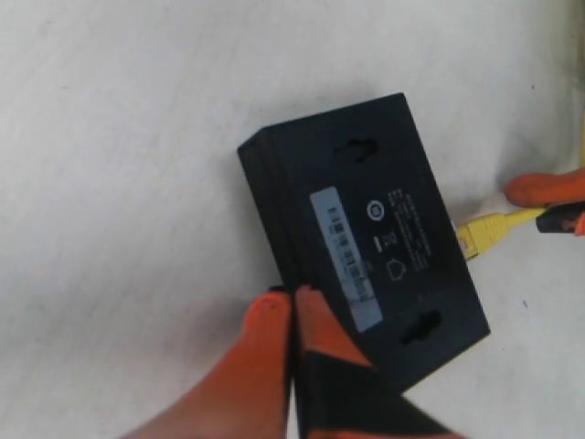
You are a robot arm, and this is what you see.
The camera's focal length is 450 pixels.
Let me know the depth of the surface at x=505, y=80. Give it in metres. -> 0.194 metres
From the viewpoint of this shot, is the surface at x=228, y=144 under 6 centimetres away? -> No
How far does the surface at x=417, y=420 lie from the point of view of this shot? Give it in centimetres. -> 6.5 centimetres
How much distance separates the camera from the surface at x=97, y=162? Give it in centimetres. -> 11.5 centimetres
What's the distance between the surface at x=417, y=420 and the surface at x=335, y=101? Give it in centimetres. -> 10.8 centimetres
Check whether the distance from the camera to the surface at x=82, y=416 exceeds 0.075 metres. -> Yes
